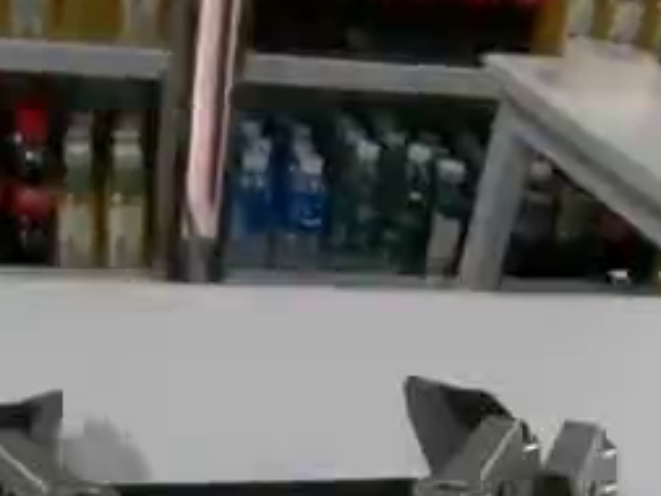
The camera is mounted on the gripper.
<question>What's the depth to the surface at <205, 210>?</question>
<answer>Around 1133 mm</answer>
<question>Range to the surface at <129, 194>?</question>
<answer>Around 1216 mm</answer>
<question>Estimate how far from the lens the surface at <95, 421> is.</question>
<answer>Around 348 mm</answer>
<question>what is distance between the surface at <510, 30> and the surface at <129, 194></question>
<answer>Around 596 mm</answer>
<question>Give me the direct distance from the surface at <95, 421> to the surface at <205, 210>.</question>
<answer>Around 797 mm</answer>
<question>Figure out whether the surface at <620, 137> or the surface at <620, 392> is nearer the camera.</question>
<answer>The surface at <620, 392></answer>
<question>which one is more distant the surface at <510, 30> or the surface at <6, 309></question>
<answer>The surface at <510, 30></answer>
<question>What distance is there between the surface at <620, 137> and the surface at <620, 392>?</question>
<answer>Around 465 mm</answer>
